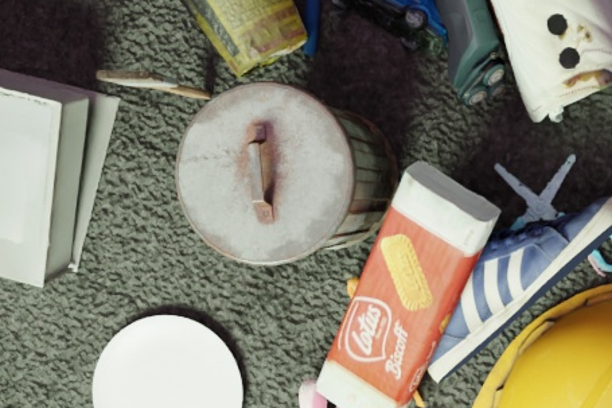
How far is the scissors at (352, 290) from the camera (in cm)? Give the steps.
Opposite edges: (348, 279), (422, 407)
Physical span across the line of sight ≈ 12.5 cm
Span in pixels = √((422 − 348)² + (407 − 279)²) = 148 px
Focal length ≈ 1230 px
Depth = focal length × physical span ÷ span in pixels = 1230 × 12.5 ÷ 148 = 103.9 cm
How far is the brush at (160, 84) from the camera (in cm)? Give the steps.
Opposite edges: (96, 73), (211, 93)
Physical span across the line of sight ≈ 9.5 cm
Span in pixels = √((211 − 96)² + (93 − 73)²) = 117 px
Depth = focal length × physical span ÷ span in pixels = 1230 × 9.5 ÷ 117 = 99.9 cm
